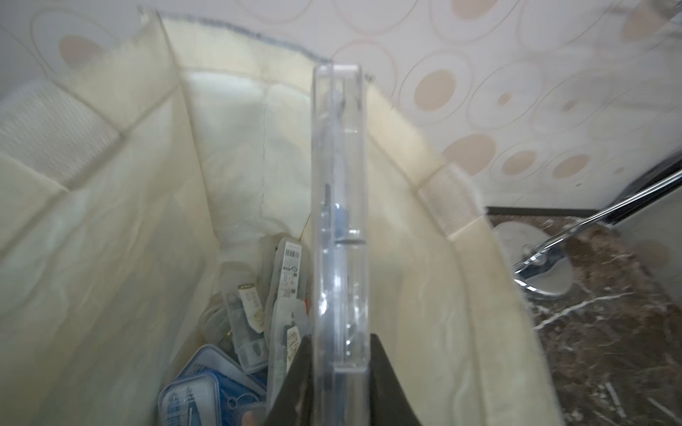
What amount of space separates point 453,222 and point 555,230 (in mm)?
531

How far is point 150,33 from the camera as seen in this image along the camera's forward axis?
135 mm

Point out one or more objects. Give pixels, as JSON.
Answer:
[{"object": "canvas bag", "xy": [111, 229]}]

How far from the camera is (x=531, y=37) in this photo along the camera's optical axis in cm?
29.6

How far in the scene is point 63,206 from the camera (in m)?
0.098

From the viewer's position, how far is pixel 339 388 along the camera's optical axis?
6.1 centimetres

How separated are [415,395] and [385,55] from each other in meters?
0.332

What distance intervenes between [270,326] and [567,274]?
50.0 centimetres

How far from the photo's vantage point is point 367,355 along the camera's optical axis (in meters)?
0.063

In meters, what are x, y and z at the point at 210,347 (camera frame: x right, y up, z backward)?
(-0.138, -0.137, -0.259)

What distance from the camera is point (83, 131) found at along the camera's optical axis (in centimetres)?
10.3

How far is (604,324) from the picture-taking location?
391mm

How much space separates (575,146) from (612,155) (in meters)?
0.091

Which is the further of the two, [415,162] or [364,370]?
[415,162]

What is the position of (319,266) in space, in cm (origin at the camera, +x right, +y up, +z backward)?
(-0.5, -1.3, -6.1)

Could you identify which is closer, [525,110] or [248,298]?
[248,298]

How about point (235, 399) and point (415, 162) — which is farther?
point (235, 399)

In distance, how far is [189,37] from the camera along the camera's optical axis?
0.149 meters
